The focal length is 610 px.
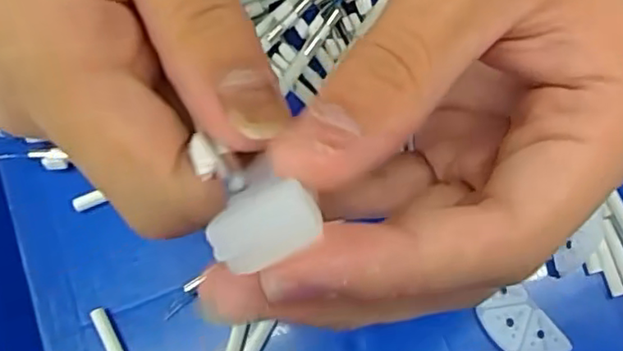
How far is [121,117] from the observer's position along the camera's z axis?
12.4cm

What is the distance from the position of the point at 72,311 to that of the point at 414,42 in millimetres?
181

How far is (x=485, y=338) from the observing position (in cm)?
20.9

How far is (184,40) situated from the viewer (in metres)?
0.128

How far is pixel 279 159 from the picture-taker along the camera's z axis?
0.110m

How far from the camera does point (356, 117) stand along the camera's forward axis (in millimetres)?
110

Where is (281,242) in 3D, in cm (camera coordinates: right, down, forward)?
(-0.4, 1.1, 9.7)

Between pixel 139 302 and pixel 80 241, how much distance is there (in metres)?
0.034

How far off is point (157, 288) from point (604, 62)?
0.176 m

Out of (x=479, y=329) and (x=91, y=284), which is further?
(x=91, y=284)

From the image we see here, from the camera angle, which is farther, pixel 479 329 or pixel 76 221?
pixel 76 221

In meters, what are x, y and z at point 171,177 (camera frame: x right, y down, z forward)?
(-0.026, 0.000, 0.124)

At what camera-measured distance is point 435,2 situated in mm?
117

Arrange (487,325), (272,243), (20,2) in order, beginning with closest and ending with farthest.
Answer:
(272,243) < (20,2) < (487,325)

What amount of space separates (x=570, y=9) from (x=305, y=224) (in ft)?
0.253

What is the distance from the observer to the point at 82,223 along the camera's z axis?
247 millimetres

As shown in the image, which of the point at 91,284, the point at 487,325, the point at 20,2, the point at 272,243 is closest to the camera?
the point at 272,243

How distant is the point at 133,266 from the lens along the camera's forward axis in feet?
0.786

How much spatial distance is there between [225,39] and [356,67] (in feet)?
0.101

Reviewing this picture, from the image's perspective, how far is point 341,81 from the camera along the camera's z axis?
0.375 ft

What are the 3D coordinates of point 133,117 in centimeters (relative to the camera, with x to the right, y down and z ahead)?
(-3.4, -1.1, 12.5)

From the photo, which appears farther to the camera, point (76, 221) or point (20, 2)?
point (76, 221)

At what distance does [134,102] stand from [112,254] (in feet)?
0.429
